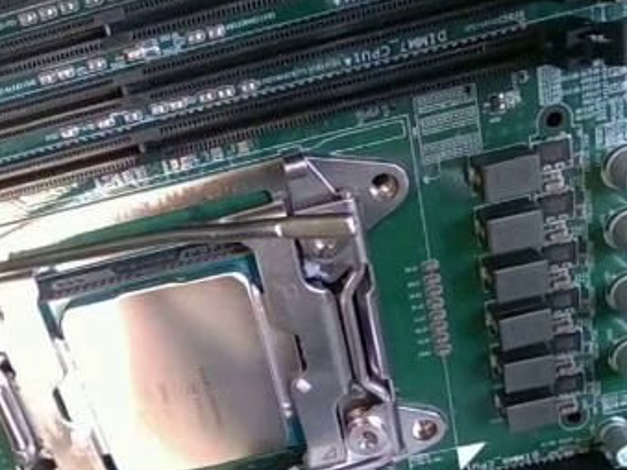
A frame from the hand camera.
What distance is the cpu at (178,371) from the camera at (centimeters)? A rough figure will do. 14
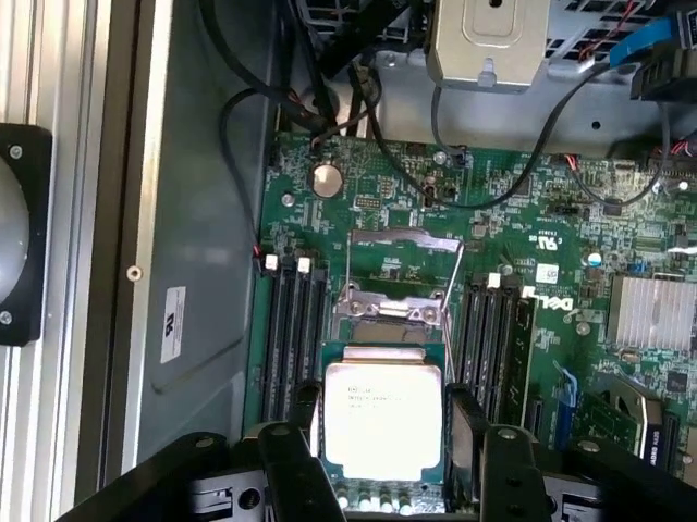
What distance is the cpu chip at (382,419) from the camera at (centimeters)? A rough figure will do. 15
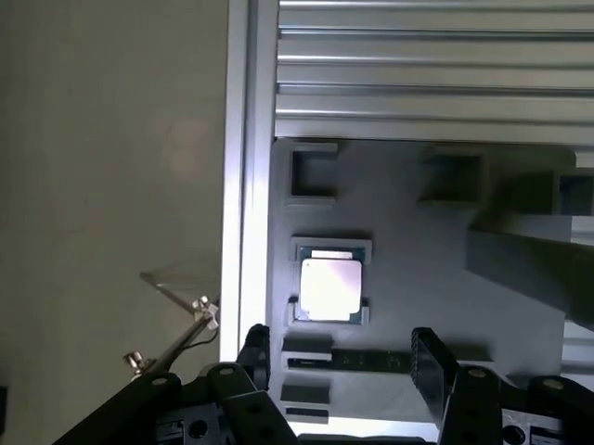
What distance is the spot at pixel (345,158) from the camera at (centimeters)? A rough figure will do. 26
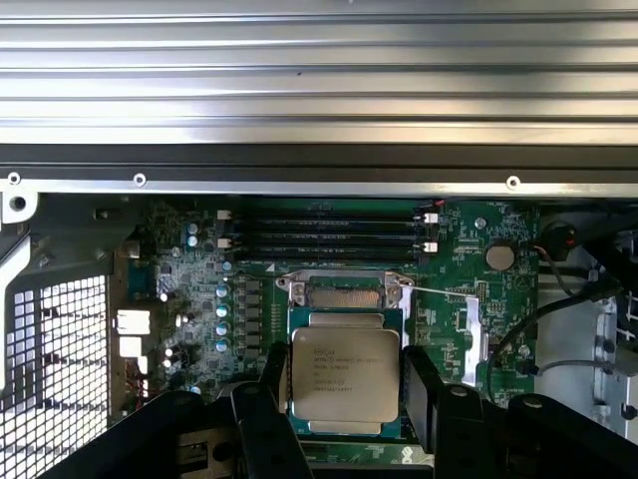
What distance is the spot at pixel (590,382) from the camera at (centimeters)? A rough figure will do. 30
